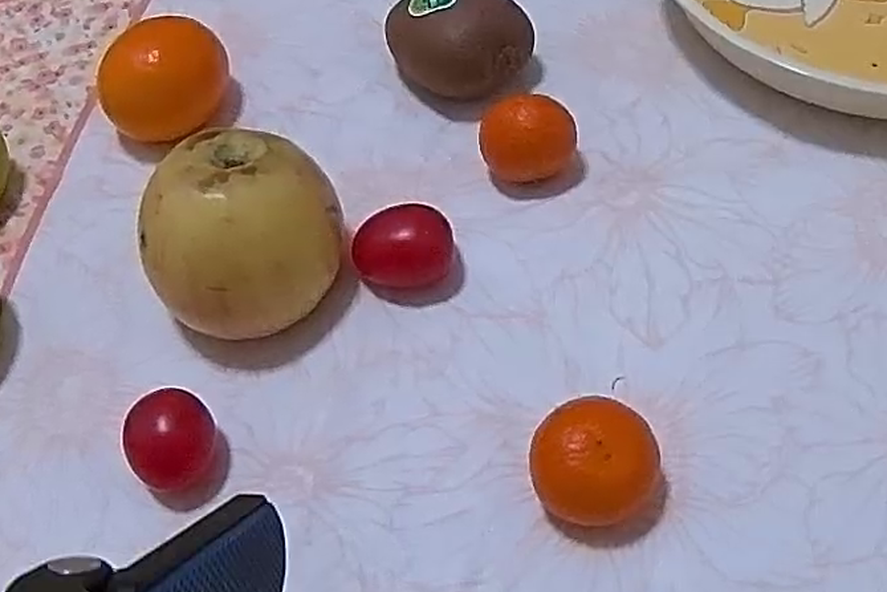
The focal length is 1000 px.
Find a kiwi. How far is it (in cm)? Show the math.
Location: (456, 39)
Opposite edges: (404, 75), (513, 0)
Apparent size = √((513 − 404)² + (75 − 0)²) = 132 px
Actual size ≈ 5.3 cm
Distance = focal length × actual size / apparent size = 1000 × 5.3 / 132 = 40.2 cm
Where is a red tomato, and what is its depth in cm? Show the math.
Location: (405, 248)
Opposite edges: (352, 246), (454, 246)
Apparent size = 454 − 352 = 102 px
Actual size ≈ 3.5 cm
Distance = focal length × actual size / apparent size = 1000 × 3.5 / 102 = 34.3 cm
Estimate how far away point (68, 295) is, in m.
0.342
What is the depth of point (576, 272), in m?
0.346
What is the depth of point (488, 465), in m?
0.300
